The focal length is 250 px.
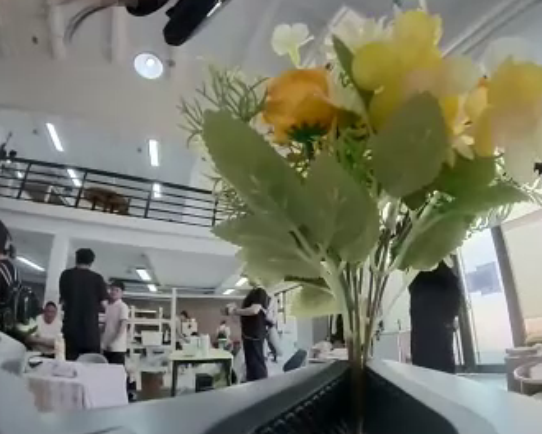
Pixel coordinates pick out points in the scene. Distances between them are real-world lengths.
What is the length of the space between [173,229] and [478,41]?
5857 millimetres

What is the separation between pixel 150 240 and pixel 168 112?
10.131 feet

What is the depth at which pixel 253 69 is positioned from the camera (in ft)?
16.935

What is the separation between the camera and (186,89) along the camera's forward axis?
5.757m

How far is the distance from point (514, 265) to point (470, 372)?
162.3 cm

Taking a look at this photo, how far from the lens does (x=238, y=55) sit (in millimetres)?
4906

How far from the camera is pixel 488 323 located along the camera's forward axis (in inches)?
86.10

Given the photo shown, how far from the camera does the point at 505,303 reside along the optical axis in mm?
2032

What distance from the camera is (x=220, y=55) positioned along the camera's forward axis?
16.209 ft

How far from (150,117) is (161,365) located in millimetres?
5052

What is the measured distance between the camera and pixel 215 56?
196.59 inches

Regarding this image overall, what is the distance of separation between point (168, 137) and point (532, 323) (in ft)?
24.868

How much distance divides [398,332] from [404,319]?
39.0cm

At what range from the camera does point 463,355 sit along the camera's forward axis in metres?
2.365

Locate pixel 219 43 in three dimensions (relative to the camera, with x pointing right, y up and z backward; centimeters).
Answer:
(-121.7, 339.0, -471.1)

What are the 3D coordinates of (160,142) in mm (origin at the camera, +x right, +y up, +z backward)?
(-2779, 1816, -6313)

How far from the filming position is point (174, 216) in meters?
5.191

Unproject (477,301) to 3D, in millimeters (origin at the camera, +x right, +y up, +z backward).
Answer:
(2680, -1138, -2419)
